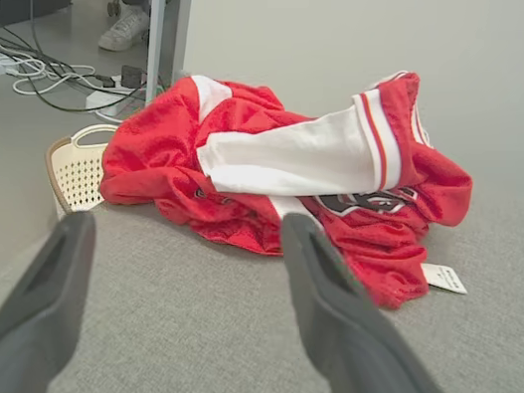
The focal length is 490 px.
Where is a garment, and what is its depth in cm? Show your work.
Pixel: (232, 160)
Edges: (157, 98), (464, 214)
Size in the image = √((464 - 157)² + (214 - 98)²) = 328 px
Physical size ≈ 24.1 cm
Depth = focal length · physical size / size in the image = 490 · 24.1 / 328 = 36.0 cm
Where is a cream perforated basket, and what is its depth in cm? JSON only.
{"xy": [73, 160], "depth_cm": 88.1}
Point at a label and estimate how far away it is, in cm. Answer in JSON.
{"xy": [439, 275], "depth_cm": 33.7}
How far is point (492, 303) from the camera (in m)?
0.321
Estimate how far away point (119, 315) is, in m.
0.298
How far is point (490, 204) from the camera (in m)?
0.444
